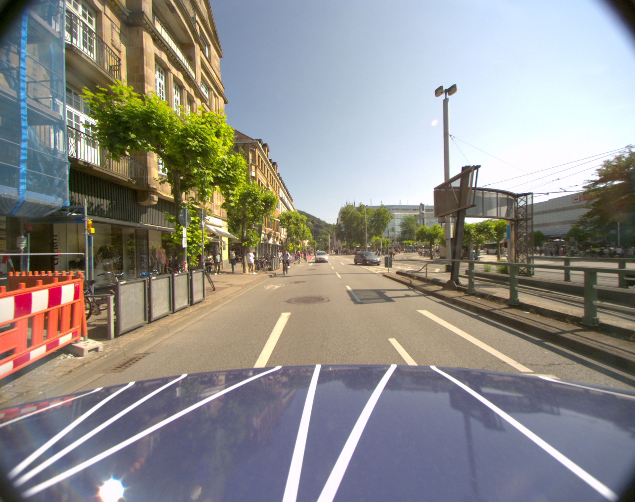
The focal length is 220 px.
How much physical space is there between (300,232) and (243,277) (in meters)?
25.7

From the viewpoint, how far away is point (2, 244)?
5.67m

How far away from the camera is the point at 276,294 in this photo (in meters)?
8.90

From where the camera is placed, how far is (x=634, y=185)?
28997mm

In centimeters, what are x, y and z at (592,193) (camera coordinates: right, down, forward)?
(4063, -885, 3311)

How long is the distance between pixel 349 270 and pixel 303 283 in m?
10.2

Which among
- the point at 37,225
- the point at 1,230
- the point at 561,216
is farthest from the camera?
the point at 561,216

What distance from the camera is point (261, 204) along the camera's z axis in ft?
47.5

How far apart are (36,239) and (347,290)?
36.3 feet

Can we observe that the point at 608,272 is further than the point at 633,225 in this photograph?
No

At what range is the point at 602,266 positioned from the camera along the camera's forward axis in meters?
28.3

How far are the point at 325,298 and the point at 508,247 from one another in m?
8.96

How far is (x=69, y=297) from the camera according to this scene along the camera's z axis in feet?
10.7

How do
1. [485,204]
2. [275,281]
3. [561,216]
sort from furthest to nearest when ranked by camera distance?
[561,216] → [275,281] → [485,204]

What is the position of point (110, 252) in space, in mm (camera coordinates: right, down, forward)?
(-8380, -36, 8967)

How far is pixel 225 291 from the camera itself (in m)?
9.35

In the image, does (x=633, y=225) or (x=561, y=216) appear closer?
(x=633, y=225)

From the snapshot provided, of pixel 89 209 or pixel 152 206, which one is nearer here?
pixel 89 209

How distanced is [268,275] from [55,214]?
10630 millimetres

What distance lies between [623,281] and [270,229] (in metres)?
33.7

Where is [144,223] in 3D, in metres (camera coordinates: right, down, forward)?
(-8.02, -1.37, 10.28)

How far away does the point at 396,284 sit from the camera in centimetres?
1186

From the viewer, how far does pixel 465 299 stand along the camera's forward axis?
721cm
